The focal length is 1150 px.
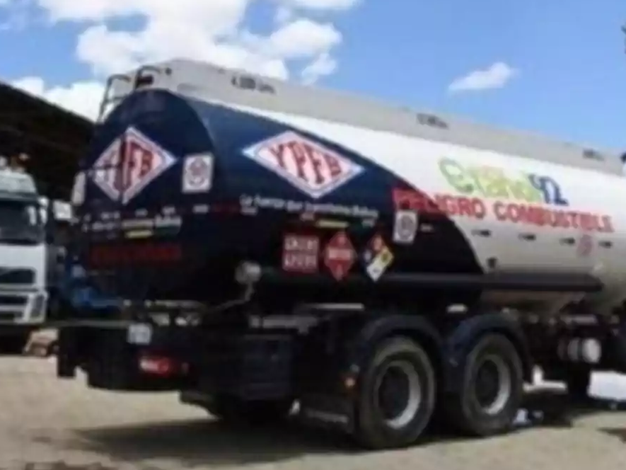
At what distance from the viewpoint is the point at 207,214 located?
9601 mm

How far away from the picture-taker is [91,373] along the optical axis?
34.1 ft

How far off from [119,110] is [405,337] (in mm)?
3401

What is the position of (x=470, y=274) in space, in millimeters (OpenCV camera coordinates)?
(1587, 397, 11614)

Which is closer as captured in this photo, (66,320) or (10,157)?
(66,320)

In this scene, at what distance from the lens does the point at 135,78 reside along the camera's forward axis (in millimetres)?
10623

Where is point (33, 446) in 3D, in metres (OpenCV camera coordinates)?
(-2.42, 1.84, 9.96)

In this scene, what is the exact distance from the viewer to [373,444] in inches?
404

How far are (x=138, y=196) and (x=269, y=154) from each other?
134 centimetres

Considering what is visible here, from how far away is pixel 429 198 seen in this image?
11.0 meters

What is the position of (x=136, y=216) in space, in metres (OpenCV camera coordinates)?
(-1.59, -0.16, 10.35)

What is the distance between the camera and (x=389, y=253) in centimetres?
1076

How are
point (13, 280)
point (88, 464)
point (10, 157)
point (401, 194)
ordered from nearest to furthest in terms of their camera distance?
point (88, 464)
point (401, 194)
point (13, 280)
point (10, 157)

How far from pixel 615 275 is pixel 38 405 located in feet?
22.6

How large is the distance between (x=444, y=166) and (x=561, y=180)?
2.22m

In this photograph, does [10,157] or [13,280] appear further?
[10,157]

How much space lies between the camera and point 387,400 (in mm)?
10569

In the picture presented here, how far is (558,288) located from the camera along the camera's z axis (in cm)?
1281

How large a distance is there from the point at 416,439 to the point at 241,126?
339 cm

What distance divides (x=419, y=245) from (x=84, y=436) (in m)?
3.62

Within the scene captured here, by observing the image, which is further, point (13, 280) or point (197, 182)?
point (13, 280)

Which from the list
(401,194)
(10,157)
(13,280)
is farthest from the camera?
(10,157)

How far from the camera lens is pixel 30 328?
1996 centimetres
